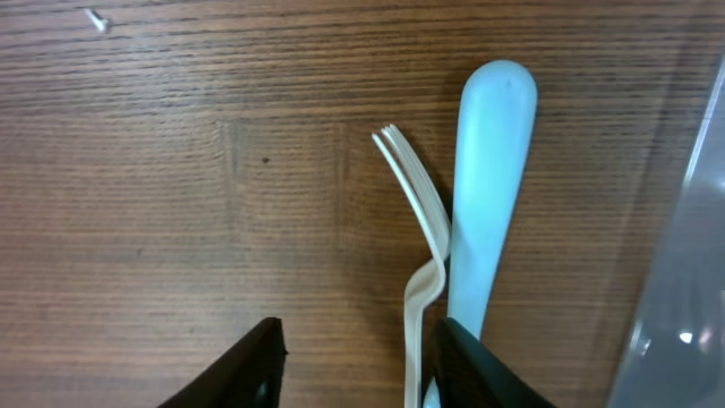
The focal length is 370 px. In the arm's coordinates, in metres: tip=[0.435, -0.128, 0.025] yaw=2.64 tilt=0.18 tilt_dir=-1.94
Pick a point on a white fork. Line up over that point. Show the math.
White fork: pixel (424, 288)
Going straight down, the gripper lands at: (362, 272)
Error right in the picture ≈ 0.022 m
Error up in the picture ≈ -0.004 m
Picture right, in the arm's axes = (cos(yaw), sin(yaw)) = (cos(2.64), sin(2.64)) = (-0.877, 0.481)
Picture up, in the arm's axes = (-sin(yaw), cos(yaw)) = (-0.481, -0.877)
Move = error right × picture right + error up × picture up = 0.022 × (-0.877, 0.481) + (-0.004) × (-0.481, -0.877) = (-0.017, 0.014) m
Goal = tip + move = (0.435, -0.128) + (-0.017, 0.014) = (0.418, -0.114) m
Distance to move = √((-0.017)² + 0.014²) = 0.022 m
Lined up already (within 0.02 m)? 0.022 ≥ 0.02, so no
